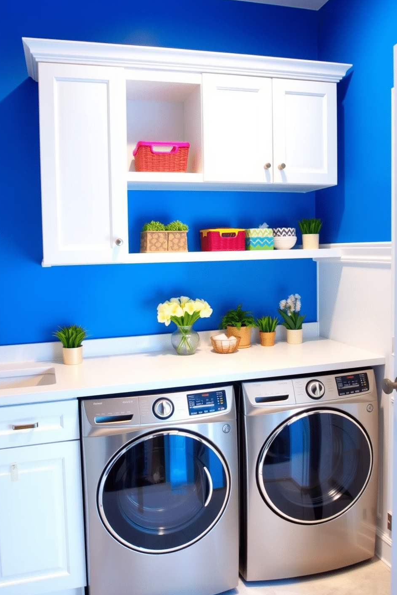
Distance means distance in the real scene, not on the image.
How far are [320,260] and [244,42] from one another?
1.22 metres

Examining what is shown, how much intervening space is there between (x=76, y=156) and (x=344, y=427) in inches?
64.7

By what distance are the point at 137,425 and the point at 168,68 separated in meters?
1.53

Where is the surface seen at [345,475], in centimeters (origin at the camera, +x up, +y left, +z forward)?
(-78, -65, 231)

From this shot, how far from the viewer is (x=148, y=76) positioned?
2.31m

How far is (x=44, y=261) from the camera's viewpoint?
2.26m

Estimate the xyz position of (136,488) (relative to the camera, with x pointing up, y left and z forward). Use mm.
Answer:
(-750, 245, 2070)

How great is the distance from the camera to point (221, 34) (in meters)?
2.73

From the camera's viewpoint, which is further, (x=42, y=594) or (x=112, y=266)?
(x=112, y=266)

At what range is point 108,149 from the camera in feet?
7.44

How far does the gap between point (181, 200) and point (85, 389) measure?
1.16m

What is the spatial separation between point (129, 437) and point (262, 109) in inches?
62.3

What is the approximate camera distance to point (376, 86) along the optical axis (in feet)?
7.87

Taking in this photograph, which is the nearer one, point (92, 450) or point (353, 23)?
point (92, 450)

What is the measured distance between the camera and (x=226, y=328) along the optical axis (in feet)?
9.20

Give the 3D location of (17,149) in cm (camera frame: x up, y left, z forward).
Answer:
(70, 85, 249)

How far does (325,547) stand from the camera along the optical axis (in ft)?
7.57

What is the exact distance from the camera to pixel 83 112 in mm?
2232

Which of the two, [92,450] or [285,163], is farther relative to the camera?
[285,163]

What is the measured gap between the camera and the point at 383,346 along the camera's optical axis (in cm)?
241

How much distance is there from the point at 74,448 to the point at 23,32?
189 cm
